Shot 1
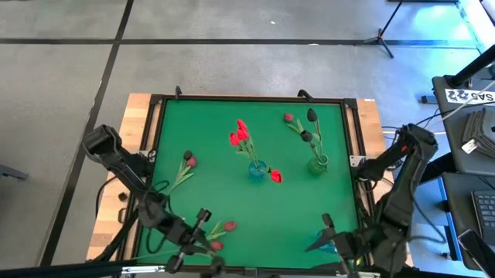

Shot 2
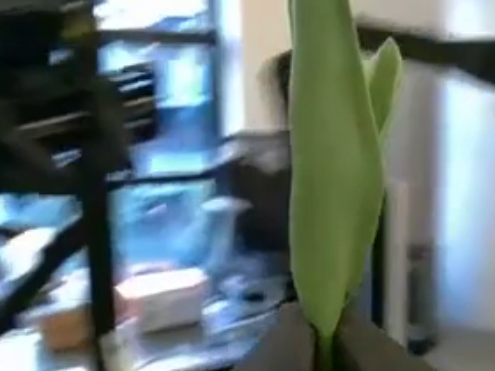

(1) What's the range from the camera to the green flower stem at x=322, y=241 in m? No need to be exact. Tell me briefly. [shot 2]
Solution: Depth: 0.1 m.
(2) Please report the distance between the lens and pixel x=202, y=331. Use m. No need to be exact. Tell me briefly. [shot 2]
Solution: Roughly 3.2 m from the viewpoint.
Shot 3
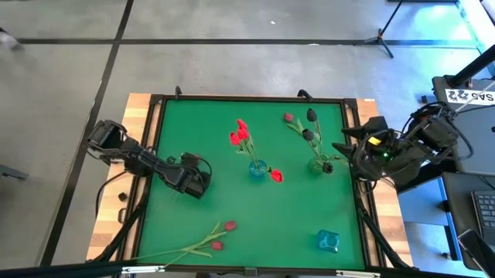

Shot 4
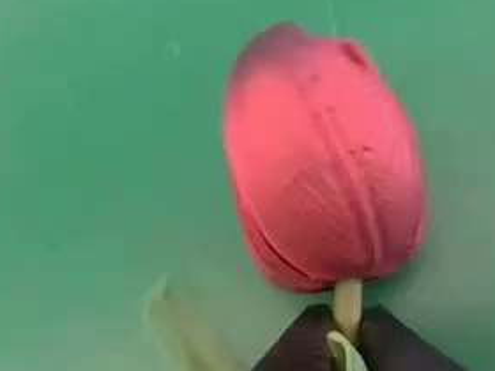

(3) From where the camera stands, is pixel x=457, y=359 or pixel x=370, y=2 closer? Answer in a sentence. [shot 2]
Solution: That's pixel x=457, y=359.
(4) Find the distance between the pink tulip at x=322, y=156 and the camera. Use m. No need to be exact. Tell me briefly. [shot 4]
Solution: Roughly 0.1 m from the viewpoint.
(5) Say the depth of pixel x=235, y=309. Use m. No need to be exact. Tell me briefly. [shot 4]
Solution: Maybe 0.1 m.
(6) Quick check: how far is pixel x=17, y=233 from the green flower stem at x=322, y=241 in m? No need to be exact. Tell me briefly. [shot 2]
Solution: Approximately 1.4 m.
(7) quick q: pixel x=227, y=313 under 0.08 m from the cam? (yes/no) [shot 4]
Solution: no
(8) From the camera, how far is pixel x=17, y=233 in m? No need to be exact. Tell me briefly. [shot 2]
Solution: 1.4 m, roughly.
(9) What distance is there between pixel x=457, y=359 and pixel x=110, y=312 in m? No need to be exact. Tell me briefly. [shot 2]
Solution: Just about 2.5 m.
